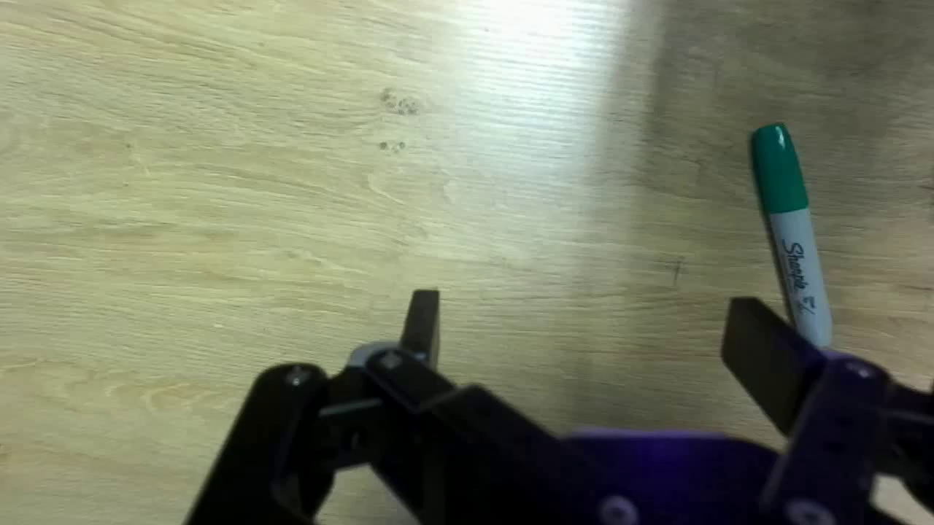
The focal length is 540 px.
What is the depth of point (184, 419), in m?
0.368
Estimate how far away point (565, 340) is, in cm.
34.2
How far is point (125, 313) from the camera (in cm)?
35.8
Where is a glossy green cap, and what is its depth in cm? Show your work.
Location: (776, 168)
Endpoints: (766, 126), (787, 210)
Apparent size = sqrt((787 - 766)^2 + (210 - 126)^2) = 87 px
True size ≈ 5.0 cm
Depth = focal length * true size / apparent size = 540 * 5.0 / 87 = 31.0 cm
